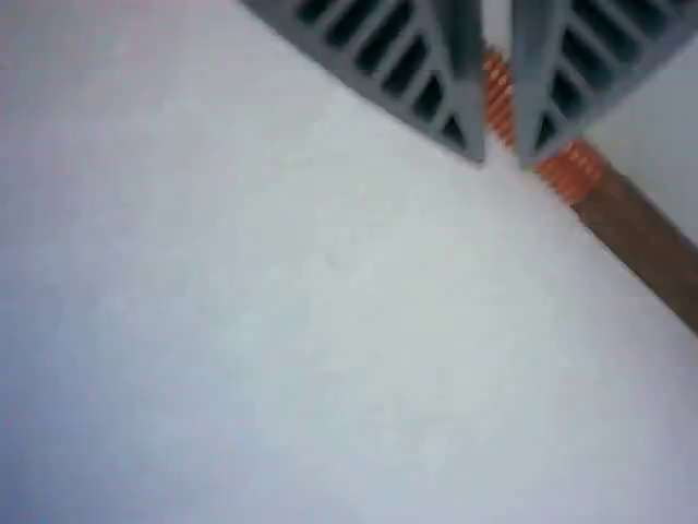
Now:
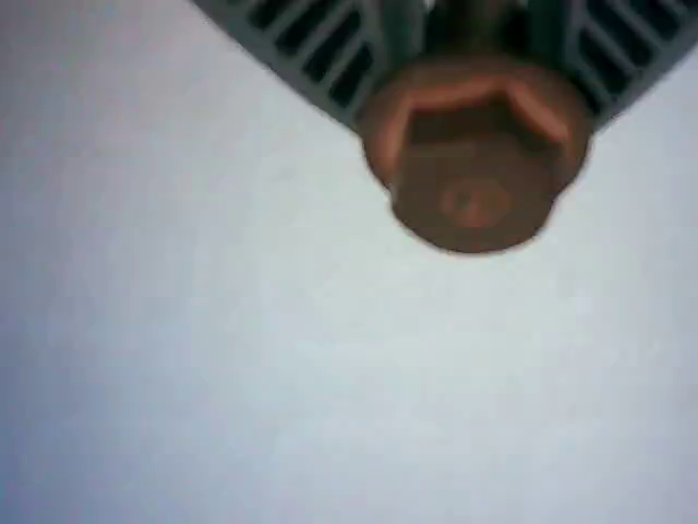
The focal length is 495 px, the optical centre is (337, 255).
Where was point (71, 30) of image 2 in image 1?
out of view
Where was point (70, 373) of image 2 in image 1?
out of view
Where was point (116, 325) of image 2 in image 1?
[78, 294]
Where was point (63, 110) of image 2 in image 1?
[48, 24]
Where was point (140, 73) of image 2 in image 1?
out of view
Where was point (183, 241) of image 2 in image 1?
[190, 175]
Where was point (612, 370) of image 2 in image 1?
out of view
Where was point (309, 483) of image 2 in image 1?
out of view
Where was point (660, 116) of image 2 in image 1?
out of view
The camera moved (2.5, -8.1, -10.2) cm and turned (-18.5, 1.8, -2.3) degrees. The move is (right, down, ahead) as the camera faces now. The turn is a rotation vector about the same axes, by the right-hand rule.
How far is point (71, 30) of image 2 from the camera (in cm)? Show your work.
Same point in image 1: out of view, so can't triangulate
Estimated depth ≈ 25.7 cm
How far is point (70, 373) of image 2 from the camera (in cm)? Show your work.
Same point in image 1: out of view, so can't triangulate
Estimated depth ≈ 26.1 cm
